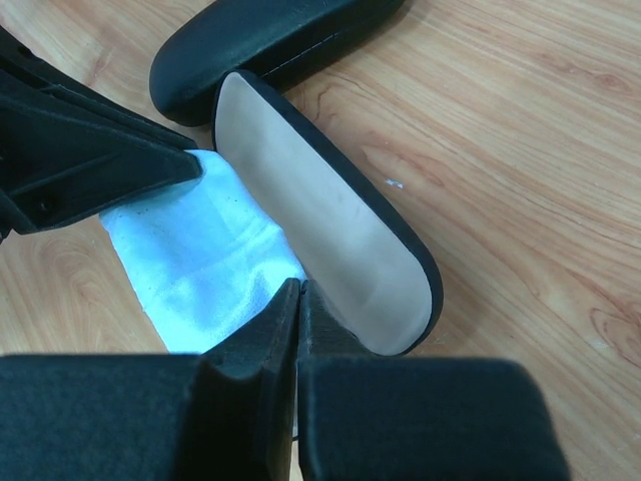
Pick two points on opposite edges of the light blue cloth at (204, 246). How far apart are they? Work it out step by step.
Real size ≈ 6.6 cm
Edge pixels: (136, 294), (260, 209)
Size in pixels = √((260 - 136)² + (294 - 209)²) = 150 px
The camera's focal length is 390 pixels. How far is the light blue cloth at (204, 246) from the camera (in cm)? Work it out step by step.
Distance = focal length · real size / size in pixels = 390 · 6.6 / 150 = 17.2 cm
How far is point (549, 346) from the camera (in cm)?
15.4
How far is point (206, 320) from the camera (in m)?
0.162
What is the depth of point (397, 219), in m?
0.144
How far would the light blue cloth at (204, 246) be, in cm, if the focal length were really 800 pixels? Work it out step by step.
Distance = focal length · real size / size in pixels = 800 · 6.6 / 150 = 35.2 cm
